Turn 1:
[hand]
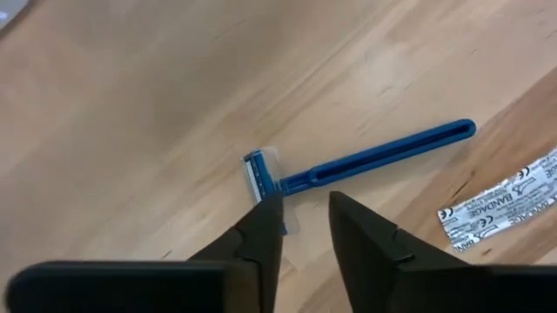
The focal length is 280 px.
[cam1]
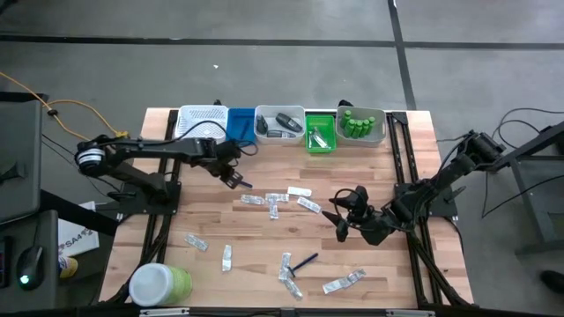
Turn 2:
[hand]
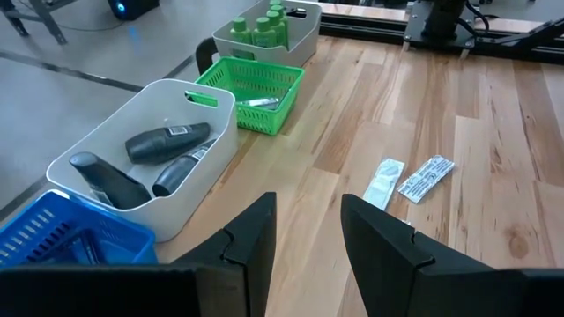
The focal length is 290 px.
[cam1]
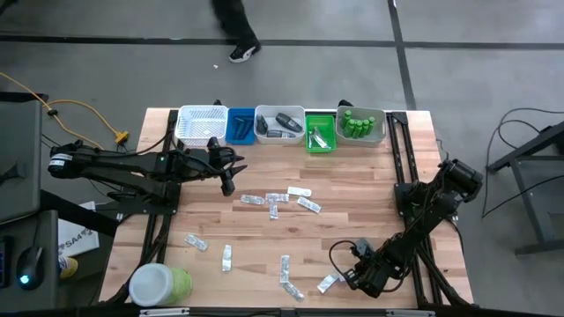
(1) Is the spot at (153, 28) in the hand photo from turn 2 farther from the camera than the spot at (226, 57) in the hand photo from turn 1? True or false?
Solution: True.
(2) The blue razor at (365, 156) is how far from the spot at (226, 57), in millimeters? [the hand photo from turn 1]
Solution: 84 mm.
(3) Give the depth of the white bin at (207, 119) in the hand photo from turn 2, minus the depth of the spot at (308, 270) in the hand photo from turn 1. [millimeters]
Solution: 263 mm.
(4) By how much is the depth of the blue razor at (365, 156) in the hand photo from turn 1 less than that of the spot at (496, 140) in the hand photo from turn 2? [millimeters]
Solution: 251 mm.
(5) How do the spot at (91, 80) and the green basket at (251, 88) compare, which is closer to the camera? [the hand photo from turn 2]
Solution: The green basket at (251, 88).
